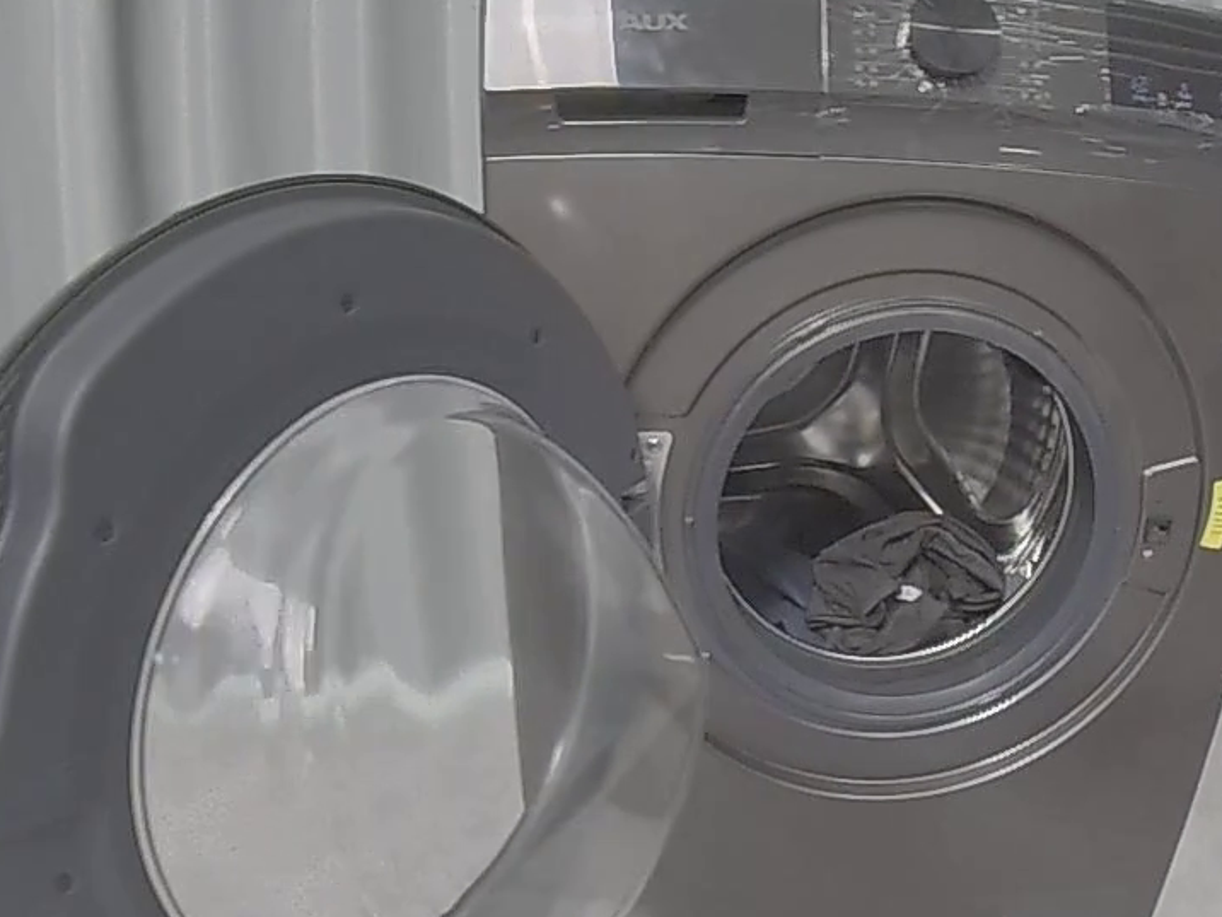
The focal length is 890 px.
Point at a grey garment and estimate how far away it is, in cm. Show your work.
Position in the image: (896, 586)
Edge pixels: (811, 609), (995, 557)
Size in the image = sqrt((995 - 811)**2 + (609 - 557)**2) = 191 px
Physical size ~ 18.5 cm
Distance = focal length * physical size / size in the image = 890 * 18.5 / 191 = 86.2 cm
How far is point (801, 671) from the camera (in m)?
0.683
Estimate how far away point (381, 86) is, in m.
0.988
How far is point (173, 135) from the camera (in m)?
0.990
